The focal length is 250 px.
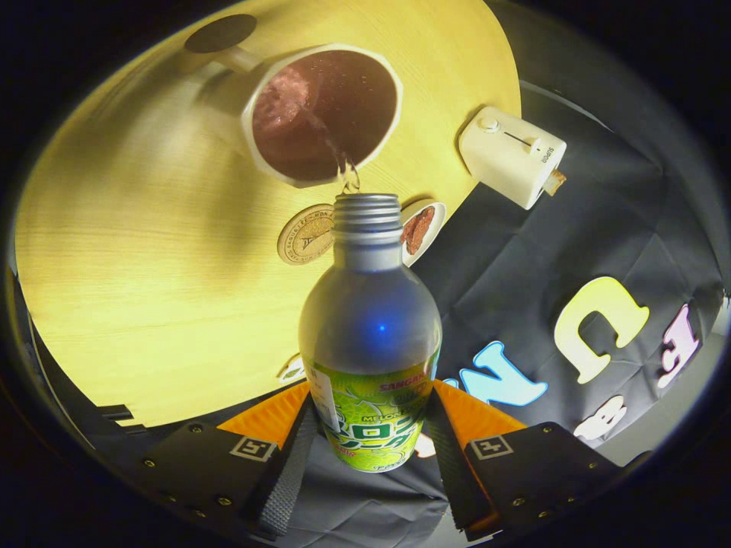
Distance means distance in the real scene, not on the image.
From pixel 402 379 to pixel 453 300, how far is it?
2.000 ft

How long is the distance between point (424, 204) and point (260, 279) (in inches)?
11.16

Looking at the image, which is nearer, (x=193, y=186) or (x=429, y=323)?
(x=429, y=323)

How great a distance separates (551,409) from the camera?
1.627 feet

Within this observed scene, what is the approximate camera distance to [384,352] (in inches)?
3.24

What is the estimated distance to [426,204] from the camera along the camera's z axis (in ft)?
1.282

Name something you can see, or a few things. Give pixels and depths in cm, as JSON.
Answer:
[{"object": "bottle", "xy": [370, 335], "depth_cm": 8.2}]

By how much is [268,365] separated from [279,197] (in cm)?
38.3

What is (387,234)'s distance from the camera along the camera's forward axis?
0.286 ft

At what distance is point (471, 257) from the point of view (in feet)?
2.079

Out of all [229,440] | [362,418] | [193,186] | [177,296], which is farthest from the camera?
[177,296]

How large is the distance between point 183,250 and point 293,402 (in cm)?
17.2

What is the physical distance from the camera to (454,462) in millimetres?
63

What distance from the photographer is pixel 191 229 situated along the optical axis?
0.171 metres

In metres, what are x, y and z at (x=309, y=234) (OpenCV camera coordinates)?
(-0.065, -0.054, 0.283)

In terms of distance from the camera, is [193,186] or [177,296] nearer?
[193,186]

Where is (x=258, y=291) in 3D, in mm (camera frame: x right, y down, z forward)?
(-132, 23, 287)

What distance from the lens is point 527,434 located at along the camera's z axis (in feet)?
0.195
